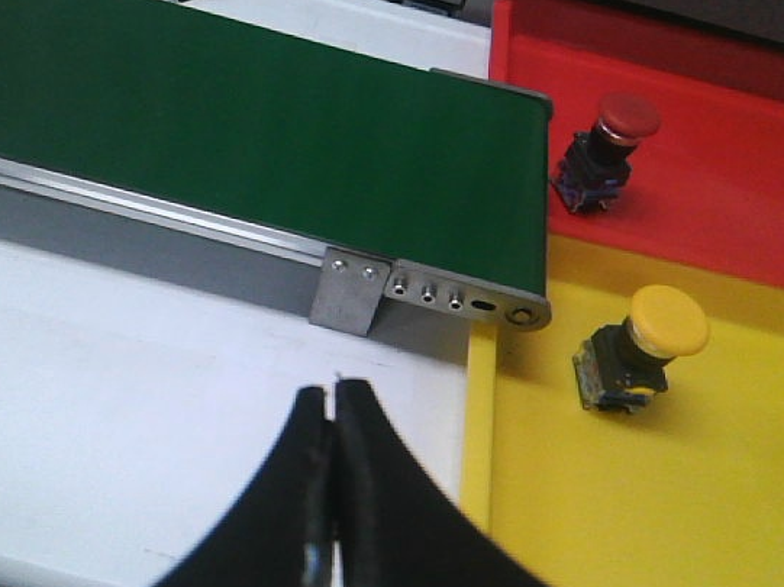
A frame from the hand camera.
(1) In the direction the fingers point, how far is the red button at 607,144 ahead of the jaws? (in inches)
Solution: 13in
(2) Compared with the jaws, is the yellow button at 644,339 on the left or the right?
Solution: right
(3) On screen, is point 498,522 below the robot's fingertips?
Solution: yes
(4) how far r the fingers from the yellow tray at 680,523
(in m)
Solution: 0.31m
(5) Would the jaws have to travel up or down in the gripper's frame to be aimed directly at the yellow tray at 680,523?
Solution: down
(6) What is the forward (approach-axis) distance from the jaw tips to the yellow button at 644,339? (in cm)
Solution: 20cm
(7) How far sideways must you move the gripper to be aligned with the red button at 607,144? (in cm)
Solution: 17cm right
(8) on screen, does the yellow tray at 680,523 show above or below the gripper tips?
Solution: below
